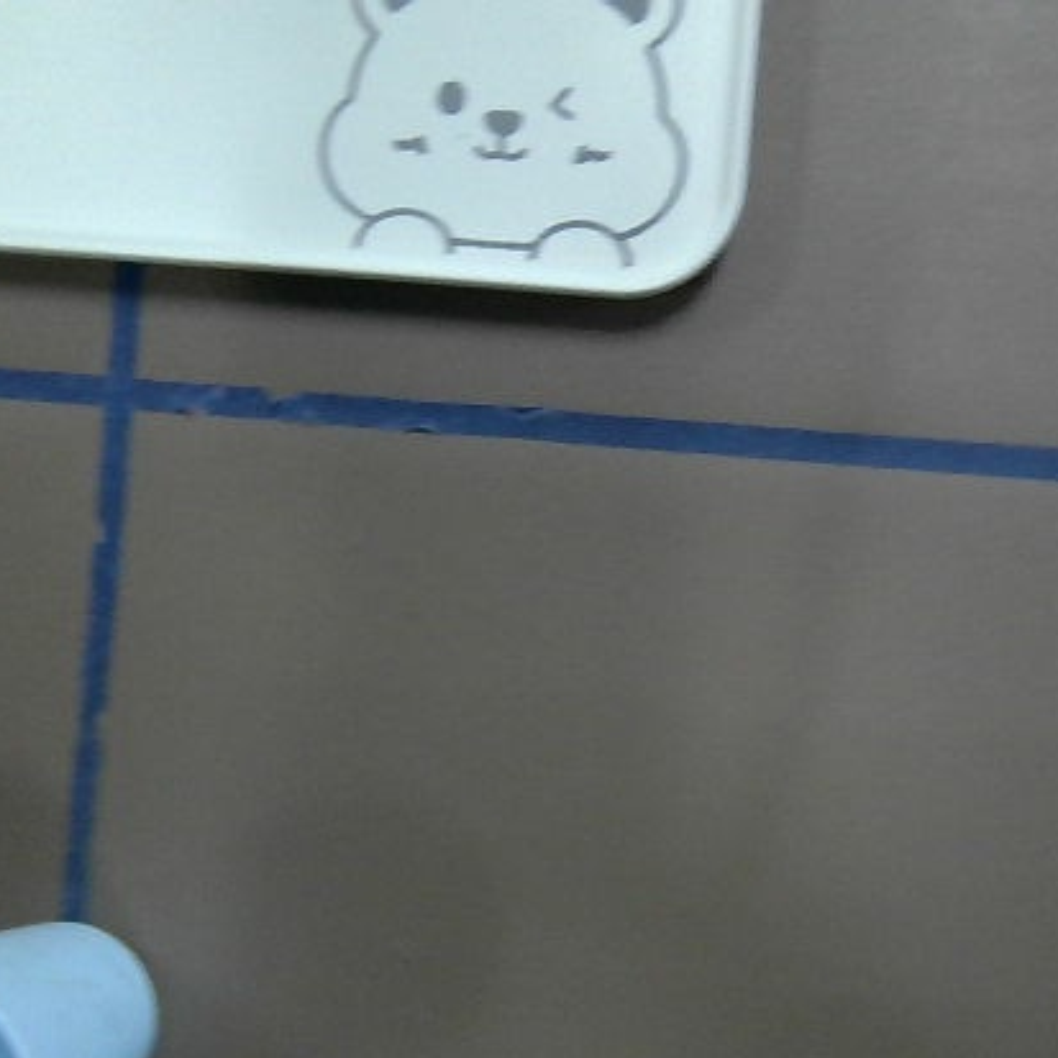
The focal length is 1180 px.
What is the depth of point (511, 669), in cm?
36.1
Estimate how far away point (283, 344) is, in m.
0.369
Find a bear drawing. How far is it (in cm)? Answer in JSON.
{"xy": [498, 121], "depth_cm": 36.2}
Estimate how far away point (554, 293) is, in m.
0.362
